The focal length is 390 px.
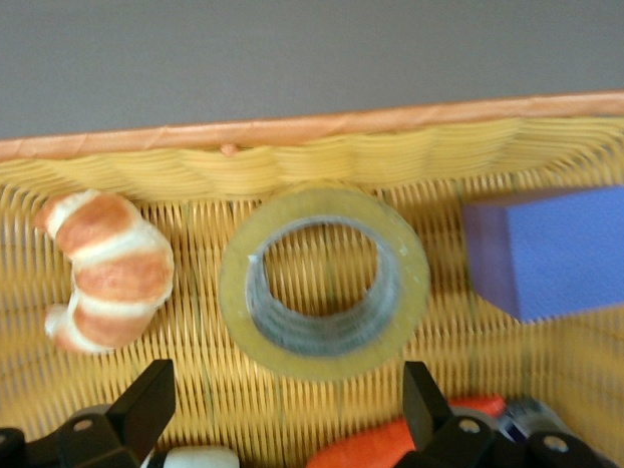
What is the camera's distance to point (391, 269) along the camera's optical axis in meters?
0.21

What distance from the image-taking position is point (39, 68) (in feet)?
0.81

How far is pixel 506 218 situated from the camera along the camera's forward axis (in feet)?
0.65

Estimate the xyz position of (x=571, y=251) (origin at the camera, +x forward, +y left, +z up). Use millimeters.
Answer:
(197, -133, -9)

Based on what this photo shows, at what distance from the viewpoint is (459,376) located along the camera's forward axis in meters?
0.26

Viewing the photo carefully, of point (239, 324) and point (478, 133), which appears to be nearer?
point (478, 133)

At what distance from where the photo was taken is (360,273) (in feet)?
0.84

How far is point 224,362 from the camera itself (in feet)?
0.86

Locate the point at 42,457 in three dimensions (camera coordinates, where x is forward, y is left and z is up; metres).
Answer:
(0.099, 0.069, -0.058)

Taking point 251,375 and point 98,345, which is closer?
point 98,345

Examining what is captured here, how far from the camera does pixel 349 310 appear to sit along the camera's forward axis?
0.836ft

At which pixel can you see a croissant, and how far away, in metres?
(104, 271), 0.215 metres

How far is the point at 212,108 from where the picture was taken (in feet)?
0.82

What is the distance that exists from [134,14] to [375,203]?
0.20 metres

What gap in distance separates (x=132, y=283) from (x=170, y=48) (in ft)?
0.49

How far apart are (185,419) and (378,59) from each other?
274mm

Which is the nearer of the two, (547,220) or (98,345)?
(547,220)

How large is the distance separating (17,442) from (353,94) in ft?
0.76
